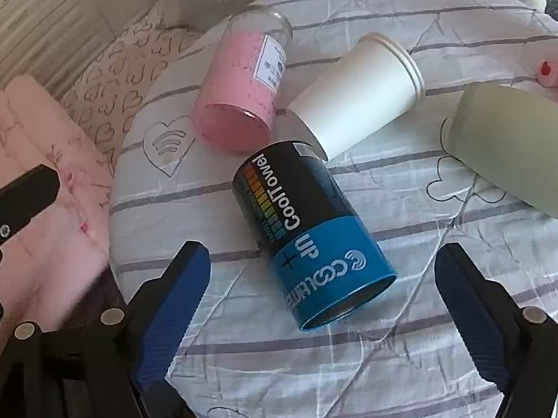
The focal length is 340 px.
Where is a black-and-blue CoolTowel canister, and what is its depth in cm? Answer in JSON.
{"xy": [328, 264], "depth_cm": 16.6}
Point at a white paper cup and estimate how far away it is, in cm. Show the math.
Pixel: (377, 82)
Edge pixels: (329, 69), (382, 126)
Size in the image = sqrt((382 - 329)^2 + (126 - 69)^2) = 78 px
Real size ≈ 5.8 cm
Depth = focal length * real size / size in the image = 340 * 5.8 / 78 = 25.3 cm
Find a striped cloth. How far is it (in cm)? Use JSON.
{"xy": [377, 398], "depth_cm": 16.8}
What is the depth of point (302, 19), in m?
0.380
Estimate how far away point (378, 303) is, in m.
0.204
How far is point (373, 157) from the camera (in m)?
0.265
